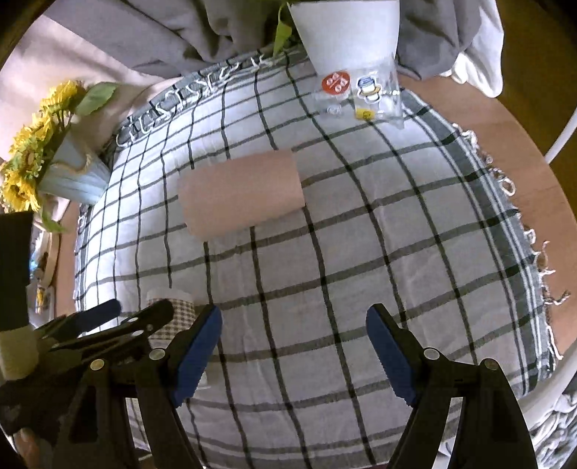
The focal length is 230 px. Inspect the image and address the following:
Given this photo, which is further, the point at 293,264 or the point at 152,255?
the point at 152,255

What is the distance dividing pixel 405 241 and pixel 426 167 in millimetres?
93

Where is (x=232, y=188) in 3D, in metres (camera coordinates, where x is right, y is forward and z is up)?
(-0.046, 0.184, 0.039)

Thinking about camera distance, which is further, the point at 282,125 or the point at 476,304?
the point at 282,125

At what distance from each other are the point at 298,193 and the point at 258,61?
13.27 inches

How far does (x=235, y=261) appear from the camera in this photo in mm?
225

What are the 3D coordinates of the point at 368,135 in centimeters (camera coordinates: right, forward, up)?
(9.2, 24.0, 11.6)

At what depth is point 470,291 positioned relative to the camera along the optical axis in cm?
15.4

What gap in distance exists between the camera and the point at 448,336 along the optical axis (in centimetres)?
14.7

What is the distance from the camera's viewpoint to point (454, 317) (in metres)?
0.15

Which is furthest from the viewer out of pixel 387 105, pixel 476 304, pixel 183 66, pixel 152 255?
pixel 183 66

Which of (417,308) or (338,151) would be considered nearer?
(417,308)

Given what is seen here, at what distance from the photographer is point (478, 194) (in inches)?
7.08

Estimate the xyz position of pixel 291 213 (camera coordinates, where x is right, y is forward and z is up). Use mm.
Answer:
(3, 228, 21)

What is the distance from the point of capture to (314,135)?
25.8 centimetres

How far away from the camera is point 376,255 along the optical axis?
191 millimetres

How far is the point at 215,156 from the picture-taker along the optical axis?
0.955 ft

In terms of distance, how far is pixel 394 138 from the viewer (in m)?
0.23

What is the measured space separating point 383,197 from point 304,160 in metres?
0.10

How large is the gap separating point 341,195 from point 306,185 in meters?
0.04

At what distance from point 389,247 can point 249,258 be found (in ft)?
0.44

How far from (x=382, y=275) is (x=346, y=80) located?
204 mm

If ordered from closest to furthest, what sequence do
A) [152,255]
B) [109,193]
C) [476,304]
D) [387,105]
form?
[476,304] → [387,105] → [152,255] → [109,193]
